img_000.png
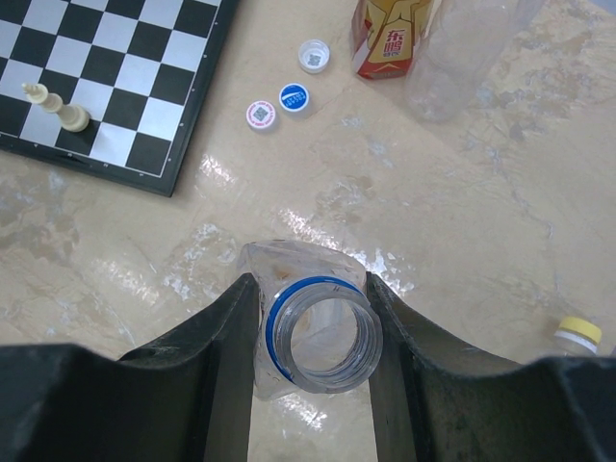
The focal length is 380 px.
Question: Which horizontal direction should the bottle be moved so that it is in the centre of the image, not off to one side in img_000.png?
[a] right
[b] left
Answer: [b] left

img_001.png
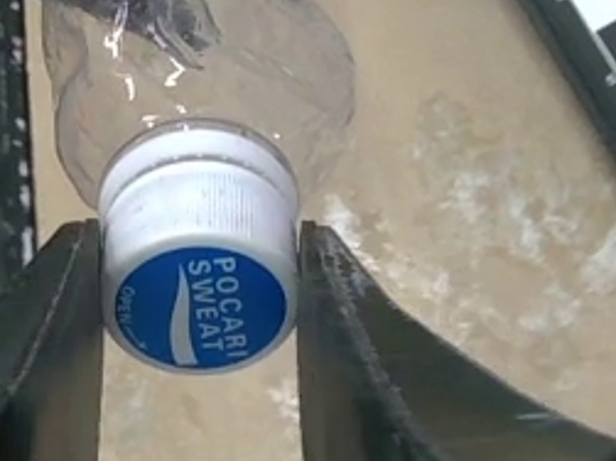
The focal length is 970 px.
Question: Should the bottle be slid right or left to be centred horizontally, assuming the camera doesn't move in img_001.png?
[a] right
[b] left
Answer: [a] right

